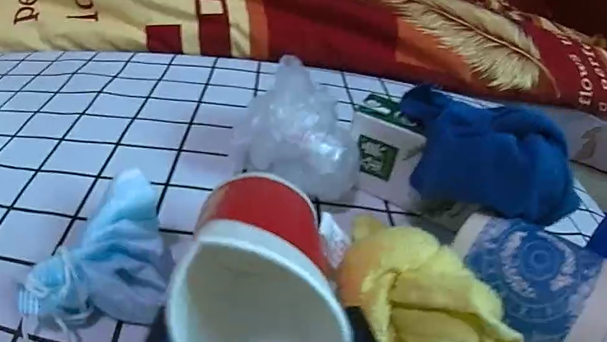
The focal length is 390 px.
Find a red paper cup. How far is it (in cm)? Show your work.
Position in the image: (256, 321)
Edges: (168, 324), (330, 286)
Size in the image = sqrt((330 - 168)^2 + (324 - 286)^2) = 166 px
Real size ≈ 4.5 cm
Depth = focal length * real size / size in the image = 390 * 4.5 / 166 = 10.6 cm
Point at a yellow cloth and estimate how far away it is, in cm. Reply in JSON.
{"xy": [426, 307], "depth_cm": 12.8}
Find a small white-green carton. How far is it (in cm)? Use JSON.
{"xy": [391, 143], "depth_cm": 21.8}
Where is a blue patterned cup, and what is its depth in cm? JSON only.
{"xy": [564, 298], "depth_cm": 11.6}
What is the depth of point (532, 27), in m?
0.458
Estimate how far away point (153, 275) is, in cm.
15.3
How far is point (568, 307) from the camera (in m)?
0.114
